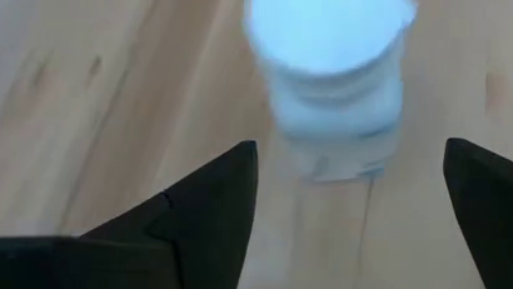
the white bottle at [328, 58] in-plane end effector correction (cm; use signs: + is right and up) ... (-0.7, 3.1)
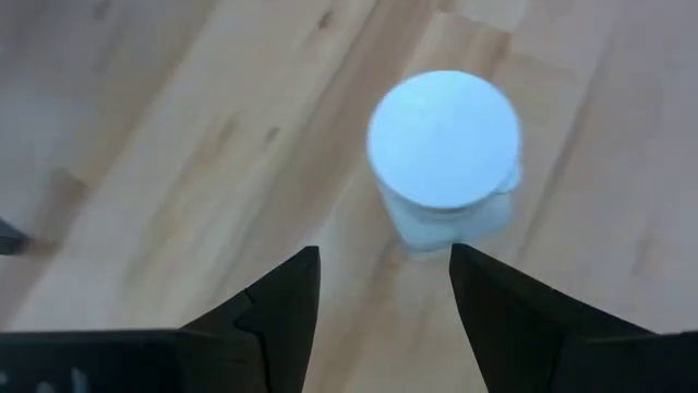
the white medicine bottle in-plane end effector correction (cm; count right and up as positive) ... (1.4, 3.7)
